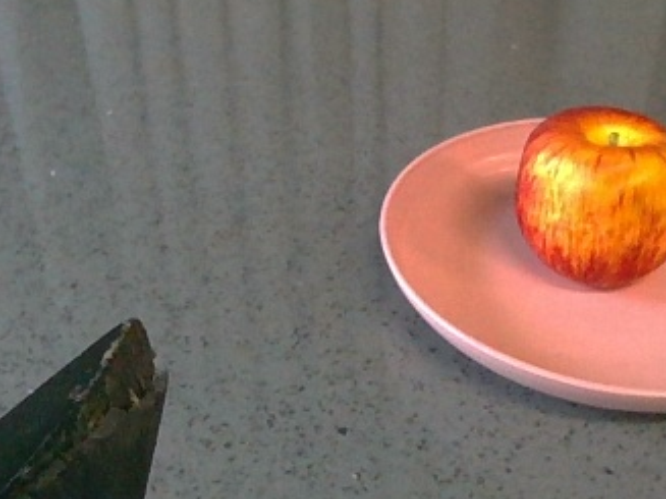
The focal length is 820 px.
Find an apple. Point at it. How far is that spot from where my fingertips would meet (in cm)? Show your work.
Where the fingertips would meet: pixel (477, 331), depth ≈ 10.2 cm
Apple: pixel (603, 178), depth ≈ 30.9 cm
Forward = object depth − fingertip depth = 30.9 − 10.2 = 20.7 cm
Right of the fingertips ≈ 6.6 cm
Down from the fingertips ≈ -1.5 cm
Straight-line distance = √(forward² + right² + down²) = √(20.7² + 6.6² + (-1.5)²) = 21.8 cm
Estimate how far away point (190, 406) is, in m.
0.287
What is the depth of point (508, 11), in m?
0.655
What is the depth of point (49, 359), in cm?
30.7
